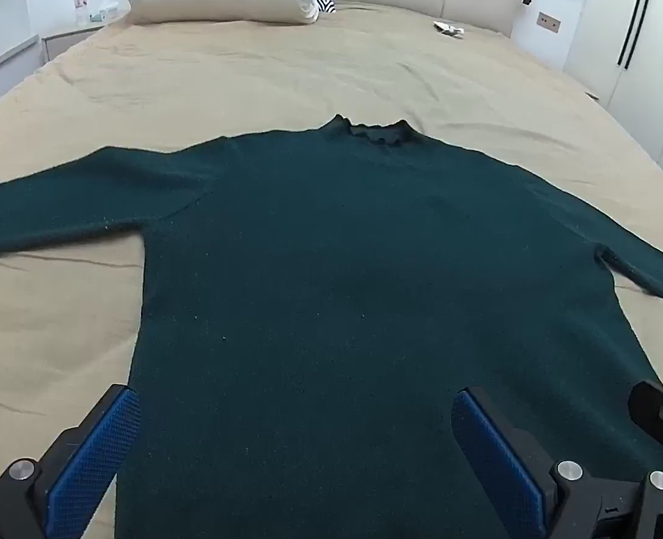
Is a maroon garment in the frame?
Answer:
no
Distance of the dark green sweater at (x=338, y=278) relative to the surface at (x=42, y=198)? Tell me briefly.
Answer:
Best guess: 37.6cm.
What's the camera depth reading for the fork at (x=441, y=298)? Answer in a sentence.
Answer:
I don't see the fork anywhere in the frame.
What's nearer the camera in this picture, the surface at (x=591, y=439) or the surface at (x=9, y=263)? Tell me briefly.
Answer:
The surface at (x=591, y=439), it seems.
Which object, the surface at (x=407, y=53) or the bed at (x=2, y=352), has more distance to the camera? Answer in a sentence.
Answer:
It would be the surface at (x=407, y=53).
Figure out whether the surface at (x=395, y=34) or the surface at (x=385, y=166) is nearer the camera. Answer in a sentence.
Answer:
The surface at (x=385, y=166) is closest.
